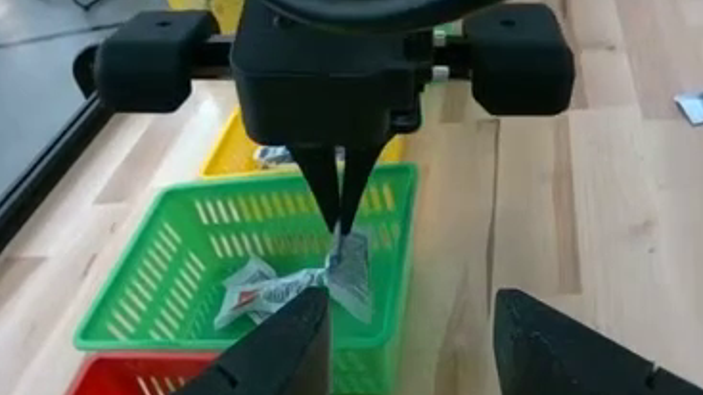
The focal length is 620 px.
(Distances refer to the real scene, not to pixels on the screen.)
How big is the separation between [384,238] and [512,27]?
140 millimetres

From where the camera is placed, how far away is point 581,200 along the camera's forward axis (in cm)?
34.8

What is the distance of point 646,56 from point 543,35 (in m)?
0.243

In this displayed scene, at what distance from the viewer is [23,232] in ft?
1.568

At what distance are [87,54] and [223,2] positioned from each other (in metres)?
0.160

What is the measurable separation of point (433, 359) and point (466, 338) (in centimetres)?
1.9

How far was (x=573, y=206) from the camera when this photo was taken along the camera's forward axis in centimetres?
34.5

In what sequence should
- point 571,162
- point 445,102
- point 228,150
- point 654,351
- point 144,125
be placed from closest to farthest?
point 654,351 → point 571,162 → point 228,150 → point 445,102 → point 144,125

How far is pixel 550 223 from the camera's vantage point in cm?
34.1

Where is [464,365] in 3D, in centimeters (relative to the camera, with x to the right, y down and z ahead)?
(5.3, 7.8, 28.9)

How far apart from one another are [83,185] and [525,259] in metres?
0.366

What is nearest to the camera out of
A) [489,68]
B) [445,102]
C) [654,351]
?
[489,68]

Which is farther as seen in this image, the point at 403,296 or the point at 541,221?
the point at 541,221

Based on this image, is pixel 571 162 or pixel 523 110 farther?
pixel 571 162

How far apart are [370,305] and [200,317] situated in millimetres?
107

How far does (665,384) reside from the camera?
70 millimetres

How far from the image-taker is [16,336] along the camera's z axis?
0.390 m

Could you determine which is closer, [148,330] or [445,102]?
[148,330]

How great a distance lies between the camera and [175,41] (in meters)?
0.245

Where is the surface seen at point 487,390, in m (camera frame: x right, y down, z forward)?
(0.061, 0.086, 0.276)

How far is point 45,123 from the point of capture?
288.3 cm

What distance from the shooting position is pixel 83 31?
11.796ft

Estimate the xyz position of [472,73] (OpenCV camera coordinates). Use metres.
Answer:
(0.047, -0.048, 0.242)
